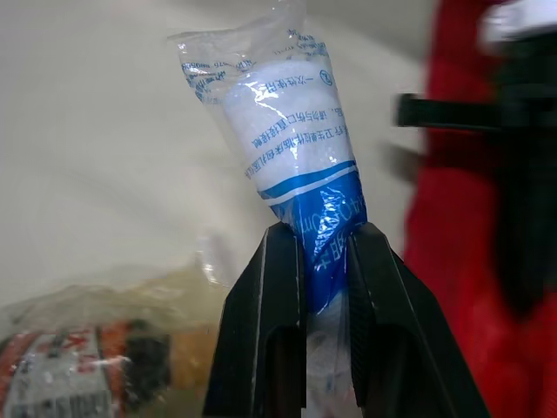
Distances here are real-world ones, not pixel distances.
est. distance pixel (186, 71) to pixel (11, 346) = 3.7 in
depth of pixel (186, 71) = 3.8 in
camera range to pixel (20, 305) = 4.0 in
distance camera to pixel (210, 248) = 4.6 in
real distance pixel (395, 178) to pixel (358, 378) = 3.7 in
